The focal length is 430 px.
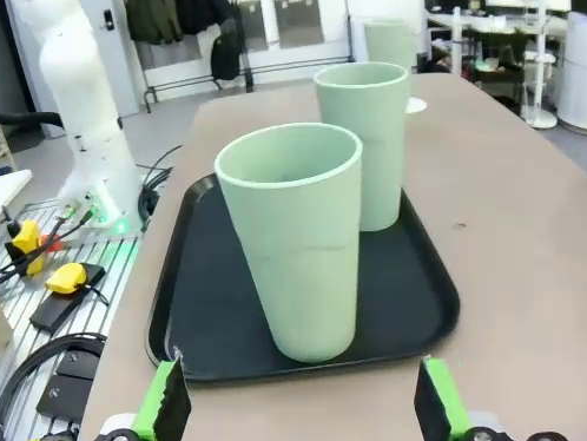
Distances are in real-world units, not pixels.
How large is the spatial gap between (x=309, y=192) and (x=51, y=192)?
3132 mm

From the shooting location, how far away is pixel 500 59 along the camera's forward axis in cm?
266.8

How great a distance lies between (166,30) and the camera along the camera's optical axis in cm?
351.7

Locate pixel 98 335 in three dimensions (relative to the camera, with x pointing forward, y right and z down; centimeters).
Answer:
(54.1, -27.4, 15.8)

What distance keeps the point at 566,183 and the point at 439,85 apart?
0.437m

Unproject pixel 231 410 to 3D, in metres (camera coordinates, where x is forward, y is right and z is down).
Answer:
(0.284, -0.044, 0.136)

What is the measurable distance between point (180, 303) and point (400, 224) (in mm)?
237

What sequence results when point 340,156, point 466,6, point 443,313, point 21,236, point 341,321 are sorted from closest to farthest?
point 340,156, point 341,321, point 443,313, point 21,236, point 466,6

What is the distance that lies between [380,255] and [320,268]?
0.556 ft

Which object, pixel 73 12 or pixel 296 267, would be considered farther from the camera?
pixel 73 12

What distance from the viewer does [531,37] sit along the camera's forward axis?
2.528 metres

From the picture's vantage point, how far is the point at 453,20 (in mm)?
2692

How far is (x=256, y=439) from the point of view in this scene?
262mm

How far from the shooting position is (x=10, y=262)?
2.284 ft

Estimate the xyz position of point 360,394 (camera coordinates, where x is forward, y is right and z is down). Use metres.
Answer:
(0.284, 0.048, 0.123)

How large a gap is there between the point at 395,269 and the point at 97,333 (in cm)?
41.9

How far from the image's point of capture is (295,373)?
29.3cm

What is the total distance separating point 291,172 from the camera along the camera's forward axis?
0.293 metres

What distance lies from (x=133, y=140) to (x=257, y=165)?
339.7cm

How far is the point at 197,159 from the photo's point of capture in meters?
0.658

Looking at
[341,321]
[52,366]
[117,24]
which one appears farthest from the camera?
[117,24]

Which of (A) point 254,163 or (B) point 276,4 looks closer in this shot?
(A) point 254,163
